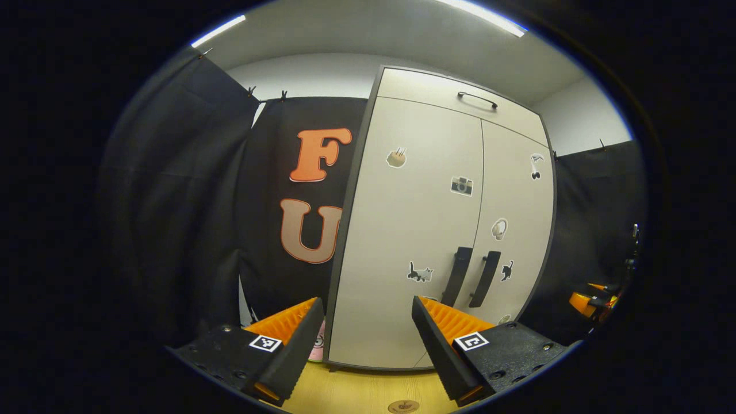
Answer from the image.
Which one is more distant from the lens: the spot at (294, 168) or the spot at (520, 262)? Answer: The spot at (294, 168), I'd say.
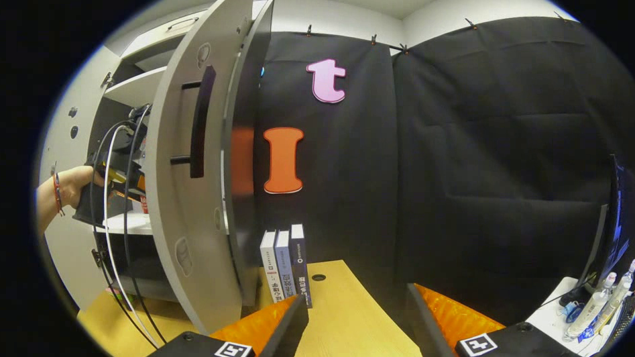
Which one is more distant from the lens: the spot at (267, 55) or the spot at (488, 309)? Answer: The spot at (267, 55), I'd say.
